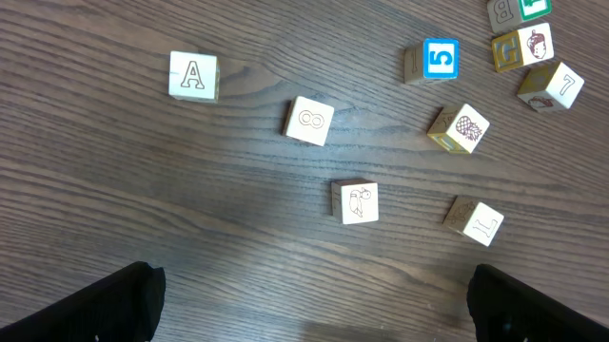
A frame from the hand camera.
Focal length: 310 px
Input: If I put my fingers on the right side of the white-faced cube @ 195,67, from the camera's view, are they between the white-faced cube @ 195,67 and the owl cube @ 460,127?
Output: yes
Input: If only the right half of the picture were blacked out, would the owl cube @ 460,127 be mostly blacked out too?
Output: yes
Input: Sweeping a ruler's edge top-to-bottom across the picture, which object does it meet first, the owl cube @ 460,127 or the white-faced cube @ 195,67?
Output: the white-faced cube
